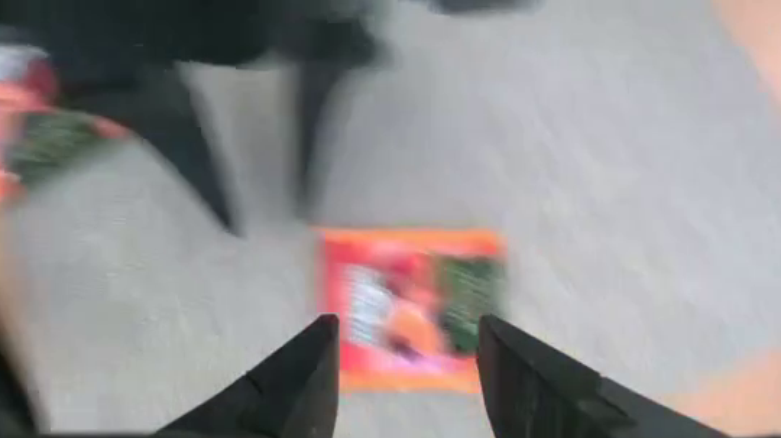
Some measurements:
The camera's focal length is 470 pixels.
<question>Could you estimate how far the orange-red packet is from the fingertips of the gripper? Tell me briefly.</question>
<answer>About 89 millimetres straight-line.</answer>
